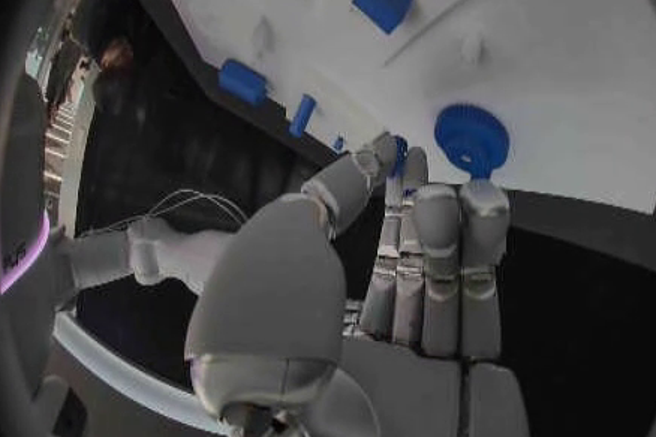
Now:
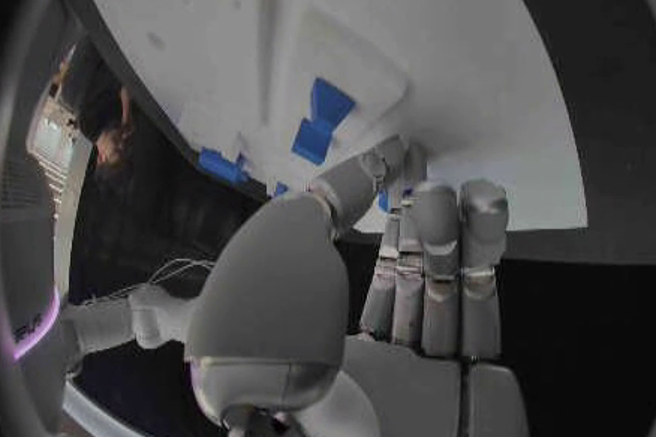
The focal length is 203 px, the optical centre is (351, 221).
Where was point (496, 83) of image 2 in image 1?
out of view
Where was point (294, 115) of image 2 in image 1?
out of view
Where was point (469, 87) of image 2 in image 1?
out of view
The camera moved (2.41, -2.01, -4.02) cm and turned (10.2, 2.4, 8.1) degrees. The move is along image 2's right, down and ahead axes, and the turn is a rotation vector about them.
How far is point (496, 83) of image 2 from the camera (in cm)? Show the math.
In image 1: out of view, so can't triangulate
Depth by eye ≈ 6.0 cm
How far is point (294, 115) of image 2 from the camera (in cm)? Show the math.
In image 1: out of view, so can't triangulate
Depth by eye ≈ 12.1 cm
